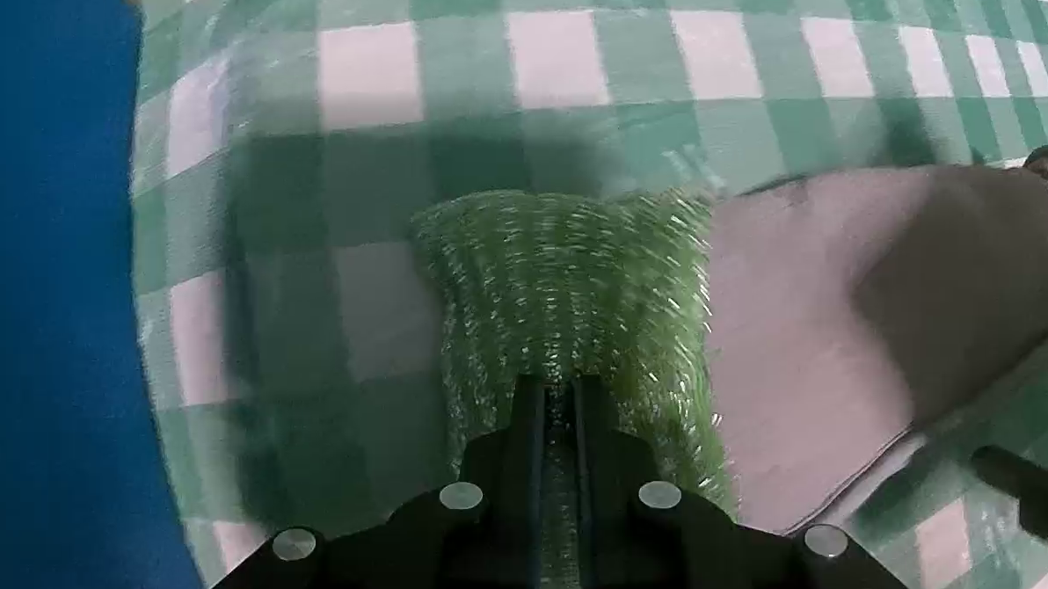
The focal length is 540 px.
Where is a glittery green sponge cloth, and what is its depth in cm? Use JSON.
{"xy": [552, 287], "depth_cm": 13.1}
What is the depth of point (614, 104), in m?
0.17
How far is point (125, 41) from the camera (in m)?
0.14
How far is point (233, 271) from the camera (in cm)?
12.9
